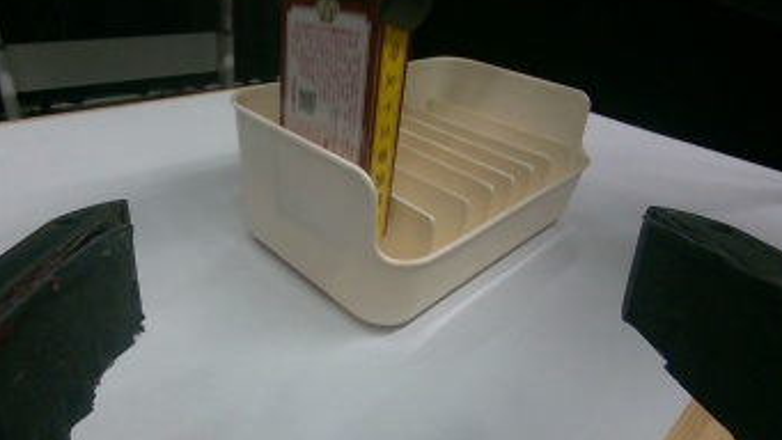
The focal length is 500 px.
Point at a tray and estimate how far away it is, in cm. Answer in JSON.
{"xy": [491, 163], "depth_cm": 31.7}
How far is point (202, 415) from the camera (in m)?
0.21
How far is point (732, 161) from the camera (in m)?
0.53
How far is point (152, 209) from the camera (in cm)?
34.6
